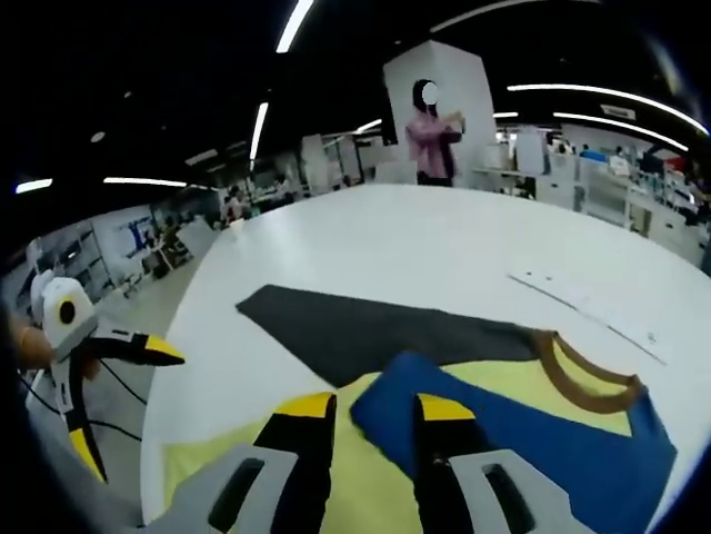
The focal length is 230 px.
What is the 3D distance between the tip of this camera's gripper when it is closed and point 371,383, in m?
0.07

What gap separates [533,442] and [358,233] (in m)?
0.58

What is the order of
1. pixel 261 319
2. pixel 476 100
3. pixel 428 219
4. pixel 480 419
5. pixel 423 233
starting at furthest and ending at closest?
pixel 476 100 → pixel 428 219 → pixel 423 233 → pixel 261 319 → pixel 480 419

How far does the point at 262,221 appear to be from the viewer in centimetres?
115.9

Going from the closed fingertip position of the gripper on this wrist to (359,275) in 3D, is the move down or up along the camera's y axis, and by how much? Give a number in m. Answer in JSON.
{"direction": "up", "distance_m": 0.073}

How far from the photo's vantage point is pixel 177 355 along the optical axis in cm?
17.1

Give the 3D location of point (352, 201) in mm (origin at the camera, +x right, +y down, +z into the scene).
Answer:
(-75, -404, 1082)

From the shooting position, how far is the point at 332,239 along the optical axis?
594 mm

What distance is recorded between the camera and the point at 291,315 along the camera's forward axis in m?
0.32

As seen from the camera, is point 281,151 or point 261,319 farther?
point 281,151

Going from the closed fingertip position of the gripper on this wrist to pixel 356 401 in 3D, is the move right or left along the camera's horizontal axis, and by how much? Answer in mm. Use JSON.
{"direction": "left", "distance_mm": 21}

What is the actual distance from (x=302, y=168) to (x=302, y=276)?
213.50 inches

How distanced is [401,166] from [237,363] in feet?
6.14

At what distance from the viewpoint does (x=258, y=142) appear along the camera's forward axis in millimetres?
4210

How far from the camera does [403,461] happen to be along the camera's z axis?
129mm

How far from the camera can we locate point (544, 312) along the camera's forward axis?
23.1 cm

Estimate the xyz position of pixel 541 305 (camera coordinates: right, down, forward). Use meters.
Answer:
(0.221, 0.025, 0.241)

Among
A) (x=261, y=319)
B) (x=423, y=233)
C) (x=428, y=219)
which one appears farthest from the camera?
(x=428, y=219)

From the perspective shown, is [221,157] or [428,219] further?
[221,157]

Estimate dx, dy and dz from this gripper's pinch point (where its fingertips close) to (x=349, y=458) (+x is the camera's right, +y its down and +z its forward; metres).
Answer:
(-0.025, 0.070, 0.009)

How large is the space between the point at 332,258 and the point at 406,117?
3.05m

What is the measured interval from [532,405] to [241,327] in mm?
373

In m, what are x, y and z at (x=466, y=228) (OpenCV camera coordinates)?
(0.233, -0.137, 0.517)

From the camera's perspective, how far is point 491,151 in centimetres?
189.2

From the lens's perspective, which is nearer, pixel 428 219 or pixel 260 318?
pixel 260 318

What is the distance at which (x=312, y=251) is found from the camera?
54.2 centimetres

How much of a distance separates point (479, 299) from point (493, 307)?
24 mm
